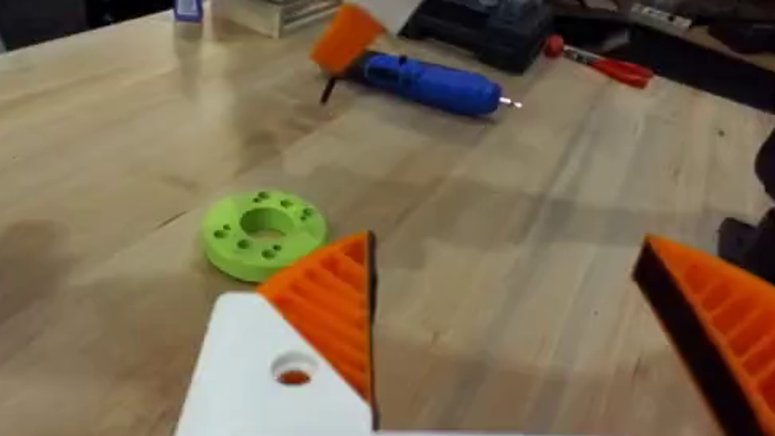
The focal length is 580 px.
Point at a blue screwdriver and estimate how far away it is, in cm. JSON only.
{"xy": [436, 83], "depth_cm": 64.1}
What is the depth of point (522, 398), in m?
0.36
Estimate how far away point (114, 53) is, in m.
0.64
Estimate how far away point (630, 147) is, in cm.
67.5
